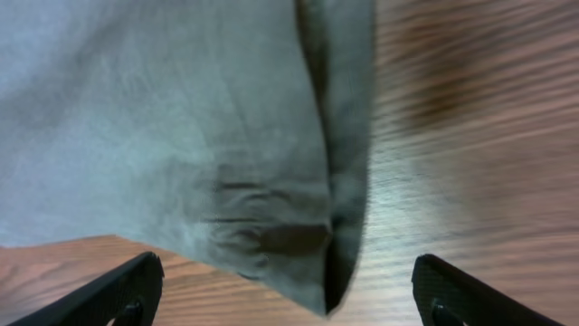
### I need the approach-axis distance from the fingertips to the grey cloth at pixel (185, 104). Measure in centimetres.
7.0 cm

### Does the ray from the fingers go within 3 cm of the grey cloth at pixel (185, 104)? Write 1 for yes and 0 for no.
0

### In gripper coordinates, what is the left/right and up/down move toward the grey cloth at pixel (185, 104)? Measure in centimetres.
left: 5.0 cm, then up: 3.7 cm

